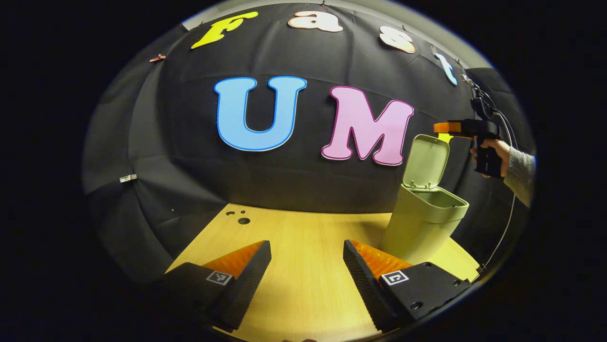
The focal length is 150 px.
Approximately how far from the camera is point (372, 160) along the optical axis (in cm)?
53.5

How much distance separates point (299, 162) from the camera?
535mm

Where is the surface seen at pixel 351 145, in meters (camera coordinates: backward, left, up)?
(-0.513, -0.163, 0.121)

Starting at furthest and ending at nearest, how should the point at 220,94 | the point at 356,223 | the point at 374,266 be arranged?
1. the point at 356,223
2. the point at 220,94
3. the point at 374,266

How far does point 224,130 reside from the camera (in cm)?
45.3

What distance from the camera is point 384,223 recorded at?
60.2 cm

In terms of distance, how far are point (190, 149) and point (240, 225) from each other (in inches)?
15.82

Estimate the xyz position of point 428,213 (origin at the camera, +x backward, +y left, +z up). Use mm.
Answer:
(-257, -290, -101)

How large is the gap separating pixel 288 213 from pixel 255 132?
15.76 inches

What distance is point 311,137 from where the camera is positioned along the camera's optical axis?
0.499m

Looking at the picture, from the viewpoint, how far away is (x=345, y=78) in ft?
1.356

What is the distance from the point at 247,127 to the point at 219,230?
0.438 metres

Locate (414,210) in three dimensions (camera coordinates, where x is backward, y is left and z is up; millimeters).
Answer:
(-311, -283, -104)

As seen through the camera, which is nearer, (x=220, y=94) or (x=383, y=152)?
(x=220, y=94)

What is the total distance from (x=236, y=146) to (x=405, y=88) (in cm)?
70.5

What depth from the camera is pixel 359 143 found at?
508mm

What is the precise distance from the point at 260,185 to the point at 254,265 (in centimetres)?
50.6

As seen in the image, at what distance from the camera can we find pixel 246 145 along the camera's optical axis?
1.580 ft

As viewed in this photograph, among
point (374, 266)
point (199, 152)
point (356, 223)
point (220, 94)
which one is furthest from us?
point (356, 223)

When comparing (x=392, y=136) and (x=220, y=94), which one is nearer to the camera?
(x=220, y=94)

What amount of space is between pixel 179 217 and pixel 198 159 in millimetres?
395

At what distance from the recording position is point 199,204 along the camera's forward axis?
588 millimetres

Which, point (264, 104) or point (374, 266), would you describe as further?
point (264, 104)
